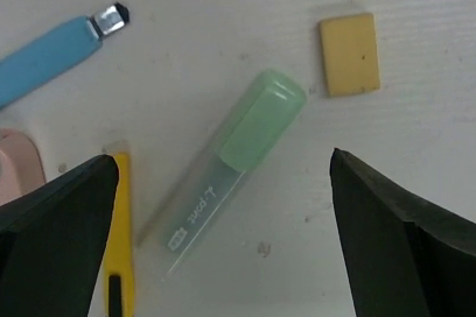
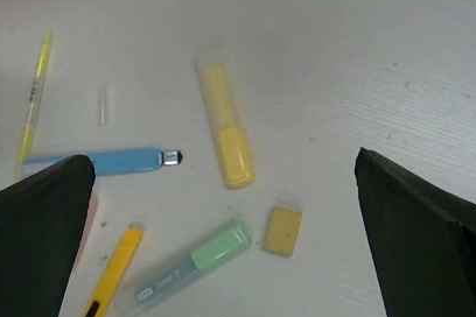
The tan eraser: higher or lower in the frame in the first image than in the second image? higher
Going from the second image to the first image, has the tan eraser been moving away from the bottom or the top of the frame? the bottom
